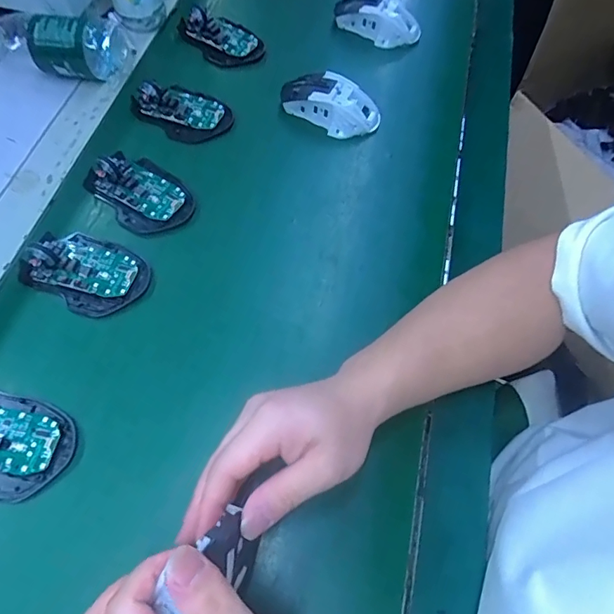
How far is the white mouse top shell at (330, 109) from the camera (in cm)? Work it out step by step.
Endpoints: (285, 82), (375, 131)
Real span ≈ 11.6 cm
Span in the image = √((375 − 285)² + (131 − 82)²) = 102 px
Focal length ≈ 460 px
Depth = focal length × real span ÷ span in the image = 460 × 11.6 ÷ 102 = 52.3 cm
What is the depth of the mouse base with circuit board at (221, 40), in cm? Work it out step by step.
Endpoints: (179, 21), (261, 58)
Real span ≈ 11.5 cm
Span in the image = √((261 − 179)² + (58 − 21)²) = 90 px
Depth = focal length × real span ÷ span in the image = 460 × 11.5 ÷ 90 = 58.8 cm
